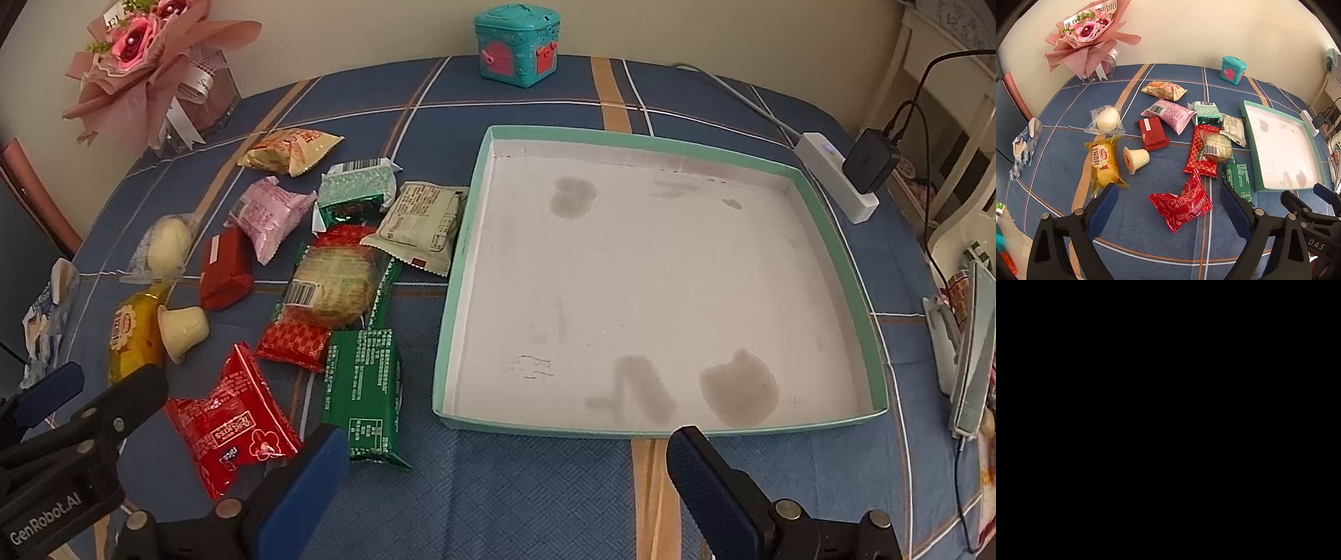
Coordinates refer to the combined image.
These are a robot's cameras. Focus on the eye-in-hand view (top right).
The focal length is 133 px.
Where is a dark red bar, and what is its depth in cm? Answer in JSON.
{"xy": [1153, 134], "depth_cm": 24.0}
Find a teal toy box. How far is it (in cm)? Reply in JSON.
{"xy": [1232, 70], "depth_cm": 34.5}
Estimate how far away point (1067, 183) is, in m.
0.20
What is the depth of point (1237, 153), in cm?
24.2
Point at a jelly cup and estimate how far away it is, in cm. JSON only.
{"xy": [1136, 158], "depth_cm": 20.6}
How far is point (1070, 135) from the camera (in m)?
0.27
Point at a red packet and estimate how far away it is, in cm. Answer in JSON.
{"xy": [1181, 204], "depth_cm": 15.0}
